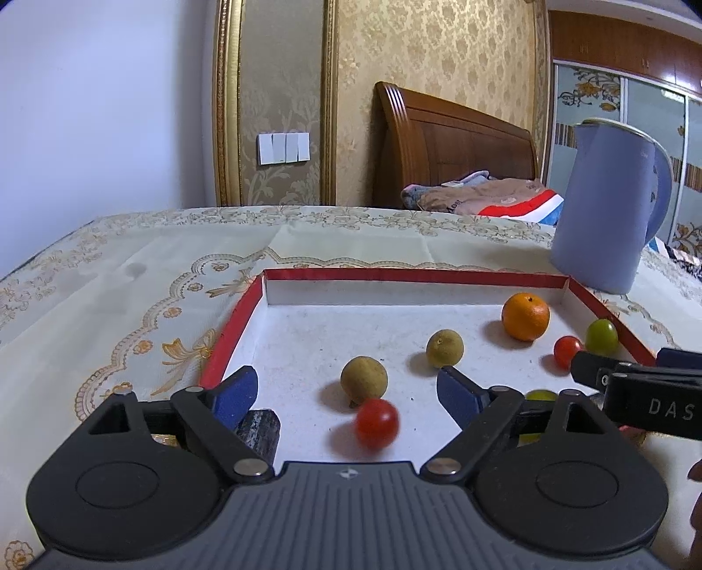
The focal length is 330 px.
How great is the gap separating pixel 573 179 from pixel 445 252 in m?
0.227

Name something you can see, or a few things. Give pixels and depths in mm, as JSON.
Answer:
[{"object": "longan", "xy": [364, 379], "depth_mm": 182}, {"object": "red-rimmed tray", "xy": [413, 276], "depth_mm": 288}, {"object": "blurred red cherry tomato", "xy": [377, 423], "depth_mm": 153}]

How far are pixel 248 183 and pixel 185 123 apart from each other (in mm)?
261

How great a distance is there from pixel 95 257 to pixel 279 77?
707mm

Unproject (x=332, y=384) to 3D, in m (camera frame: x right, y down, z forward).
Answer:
(-0.010, 0.060, 0.209)

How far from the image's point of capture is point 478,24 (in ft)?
4.346

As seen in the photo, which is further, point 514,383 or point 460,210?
point 460,210

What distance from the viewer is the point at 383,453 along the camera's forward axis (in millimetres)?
163

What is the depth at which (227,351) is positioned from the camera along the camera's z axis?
194 mm

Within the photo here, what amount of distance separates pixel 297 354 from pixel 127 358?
5.47 inches

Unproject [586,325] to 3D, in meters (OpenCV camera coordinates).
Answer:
(0.235, 0.033, 0.261)

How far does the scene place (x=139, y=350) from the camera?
223mm

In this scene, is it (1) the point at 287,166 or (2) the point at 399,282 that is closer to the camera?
(2) the point at 399,282

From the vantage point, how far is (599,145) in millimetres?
302

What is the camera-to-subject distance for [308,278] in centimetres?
28.0

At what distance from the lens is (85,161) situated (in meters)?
0.565

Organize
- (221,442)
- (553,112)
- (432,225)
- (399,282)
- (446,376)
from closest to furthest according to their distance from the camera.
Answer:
(221,442) → (446,376) → (399,282) → (432,225) → (553,112)

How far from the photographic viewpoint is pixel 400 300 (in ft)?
0.960
